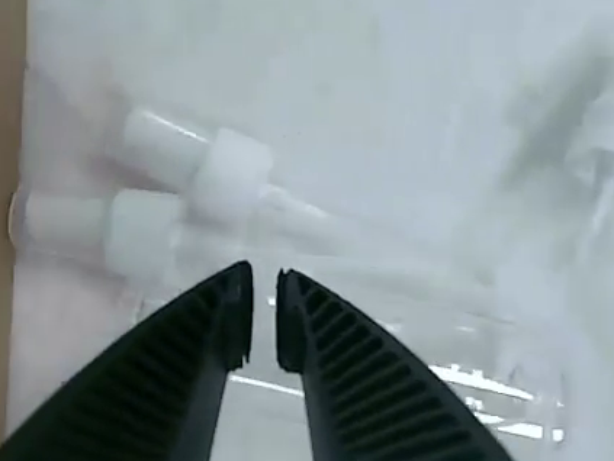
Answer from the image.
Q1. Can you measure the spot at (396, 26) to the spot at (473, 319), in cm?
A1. Approx. 8.8 cm

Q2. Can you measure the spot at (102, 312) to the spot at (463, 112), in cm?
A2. Approx. 11.8 cm

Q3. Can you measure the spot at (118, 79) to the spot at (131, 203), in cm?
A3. Approx. 3.6 cm

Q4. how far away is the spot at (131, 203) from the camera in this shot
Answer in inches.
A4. Approx. 6.9 in

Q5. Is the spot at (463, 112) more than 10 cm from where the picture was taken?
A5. Yes

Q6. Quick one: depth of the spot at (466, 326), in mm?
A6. Approx. 194 mm

